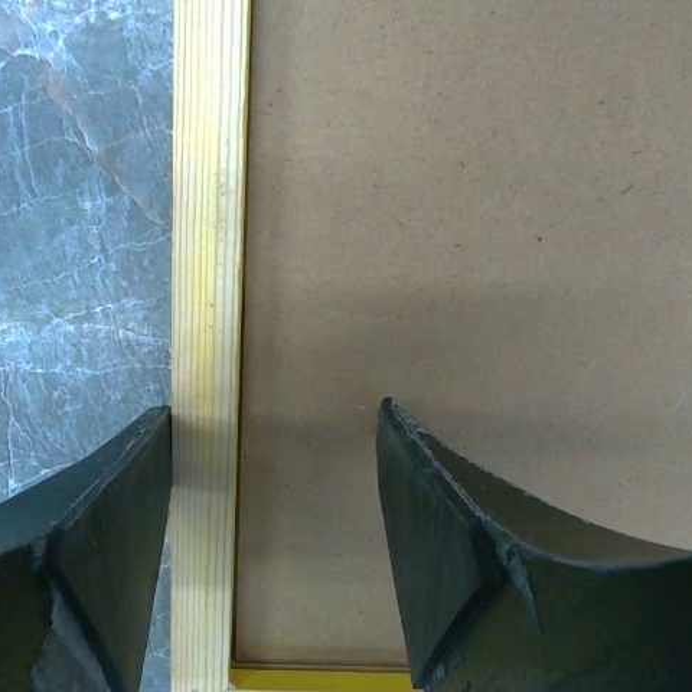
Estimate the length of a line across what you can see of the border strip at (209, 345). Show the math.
True size ≈ 1.5 cm
Endpoints: (171, 345), (239, 346)
Size in the image = √((239 − 171)² + (346 − 345)²) = 68 px
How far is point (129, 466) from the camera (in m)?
0.104
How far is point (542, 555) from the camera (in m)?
0.060
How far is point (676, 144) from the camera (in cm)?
13.8
